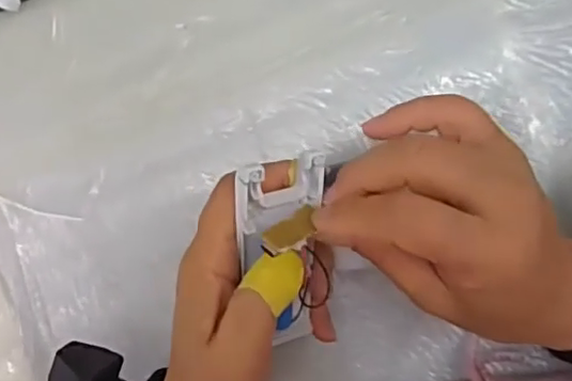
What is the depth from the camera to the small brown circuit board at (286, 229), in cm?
27.4
